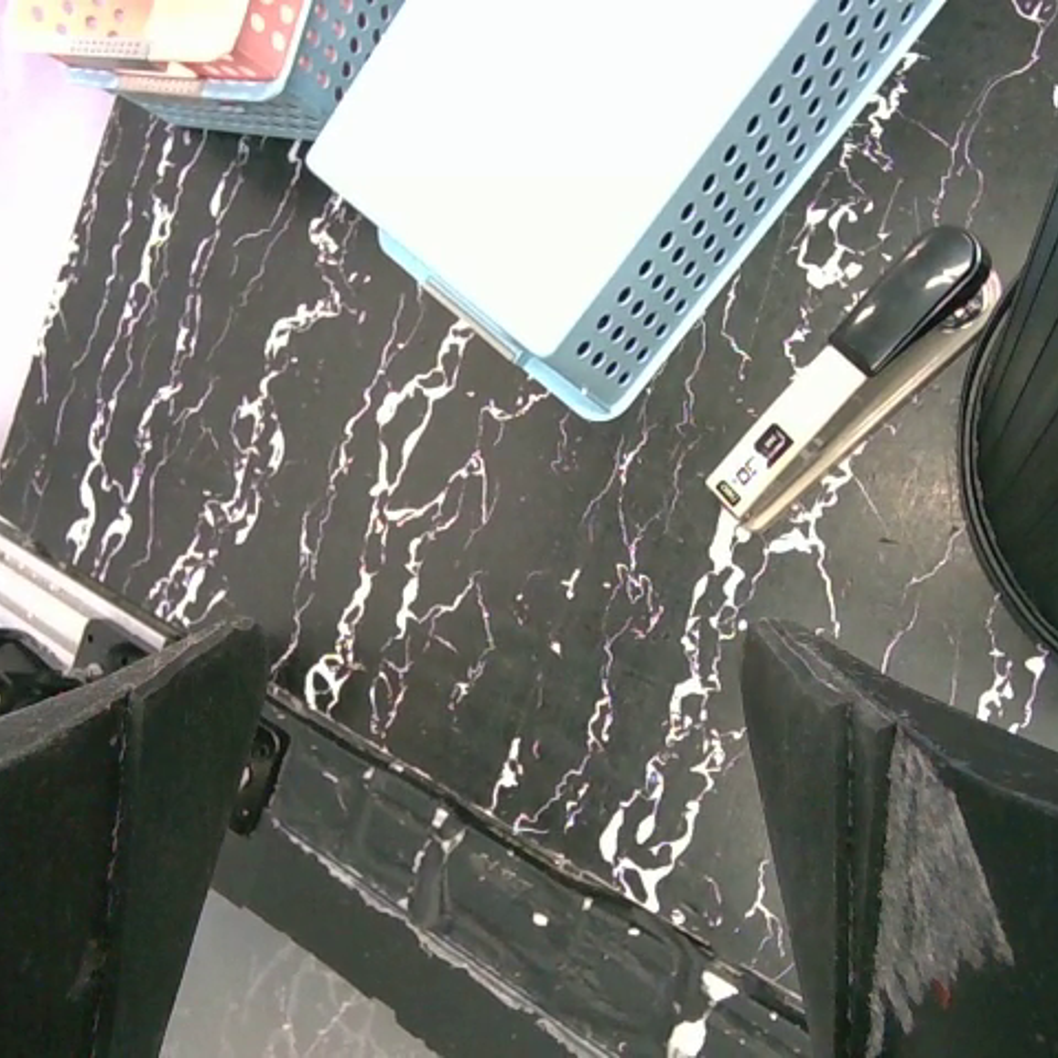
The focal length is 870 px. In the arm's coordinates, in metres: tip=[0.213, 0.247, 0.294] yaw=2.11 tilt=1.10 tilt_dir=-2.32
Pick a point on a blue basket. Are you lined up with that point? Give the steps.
Blue basket: at (847, 45)
Going straight down, the gripper lands at: (815, 652)
Error right in the image ~ 0.036 m
Error up in the image ~ 0.261 m
Image right, in the arm's axes = (cos(yaw), sin(yaw)) = (cos(2.11), sin(2.11)) = (-0.513, 0.858)
Image up, in the arm's axes = (-sin(yaw), cos(yaw)) = (-0.858, -0.513)
Move = error right * image right + error up * image up = 0.036 * (-0.513, 0.858) + 0.261 * (-0.858, -0.513) = (-0.242, -0.103) m
New position = tip + move = (0.213, 0.247) + (-0.242, -0.103) = (-0.029, 0.144) m
Length of the move = sqrt((-0.242)**2 + (-0.103)**2) = 0.263 m
Lined up (within 0.02 m)? 0.263 >= 0.02, so no
